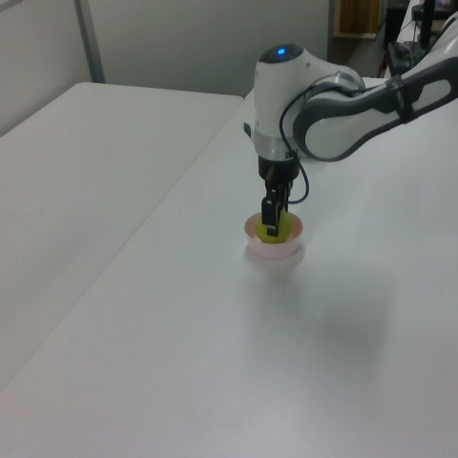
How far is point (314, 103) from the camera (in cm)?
84.2
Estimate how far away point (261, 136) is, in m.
0.96
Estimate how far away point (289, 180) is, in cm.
101.9
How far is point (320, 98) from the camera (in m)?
0.84
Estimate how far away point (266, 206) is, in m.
1.02
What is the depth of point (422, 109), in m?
0.80
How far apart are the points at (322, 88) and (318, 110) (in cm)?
6.0
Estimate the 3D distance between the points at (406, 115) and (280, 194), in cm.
29.5
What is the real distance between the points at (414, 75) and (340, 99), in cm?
10.5
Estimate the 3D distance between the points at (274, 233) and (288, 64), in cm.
32.9
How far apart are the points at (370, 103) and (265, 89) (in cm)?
17.6
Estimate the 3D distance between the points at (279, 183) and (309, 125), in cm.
19.8
